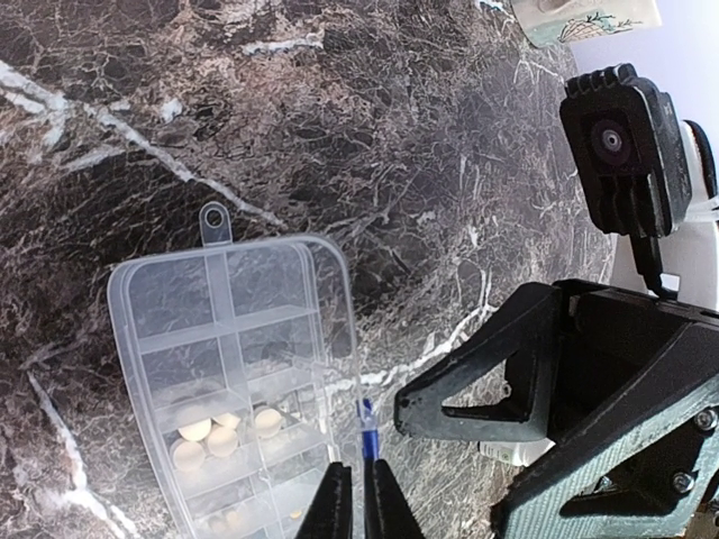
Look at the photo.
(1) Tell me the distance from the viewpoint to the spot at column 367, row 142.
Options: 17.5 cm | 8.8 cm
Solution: 17.5 cm
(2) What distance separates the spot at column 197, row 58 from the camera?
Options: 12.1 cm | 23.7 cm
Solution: 12.1 cm
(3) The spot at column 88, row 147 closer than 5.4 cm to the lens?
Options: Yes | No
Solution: No
